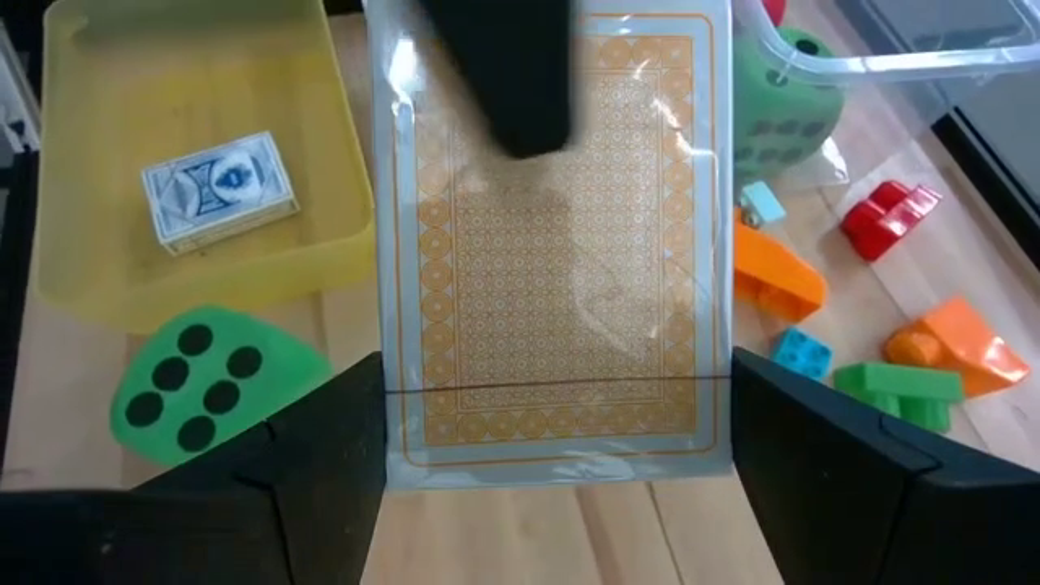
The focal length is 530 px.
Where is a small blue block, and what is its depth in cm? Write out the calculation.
Pixel: (803, 355)
Edge pixels: (777, 341), (828, 366)
Apparent span = √((828 − 777)² + (366 − 341)²) = 57 px
Real span ≈ 3.6 cm
Distance = focal length × real span ÷ apparent span = 530 × 3.6 ÷ 57 = 33.5 cm
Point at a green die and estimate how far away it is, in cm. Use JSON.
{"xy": [221, 368], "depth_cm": 25.7}
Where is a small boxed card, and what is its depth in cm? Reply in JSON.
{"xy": [218, 189], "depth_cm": 36.8}
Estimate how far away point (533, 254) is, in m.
0.092
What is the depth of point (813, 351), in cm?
34.5
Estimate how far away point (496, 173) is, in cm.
9.1
